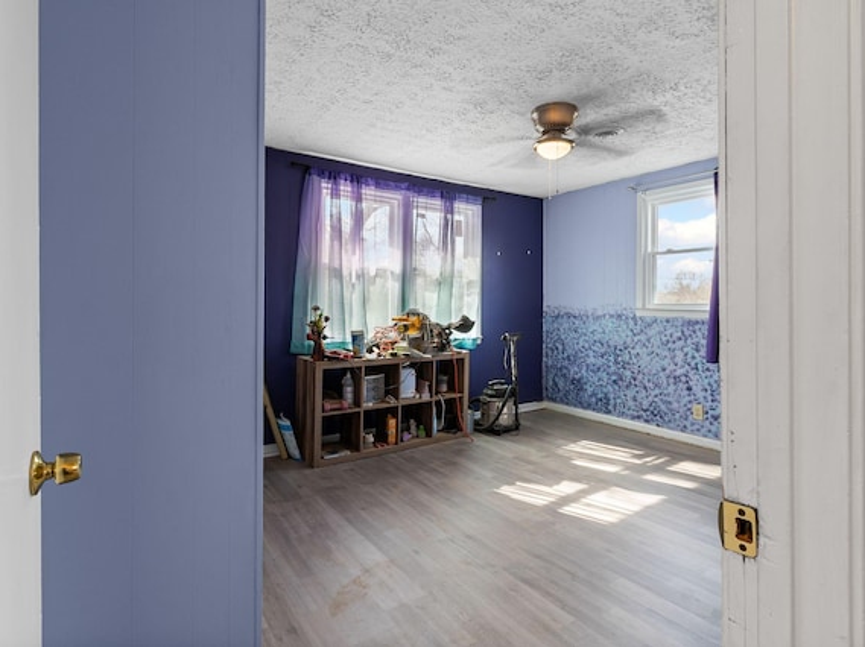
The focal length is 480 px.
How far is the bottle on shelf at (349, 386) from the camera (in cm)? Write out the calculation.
Opposite edges: (348, 370), (348, 407)
True span ≈ 29.1 cm
Span in pixels = 407 - 370 = 37 px
Distance from the camera = focal length * true span / span in pixels = 480 * 29.1 / 37 = 377.5 cm
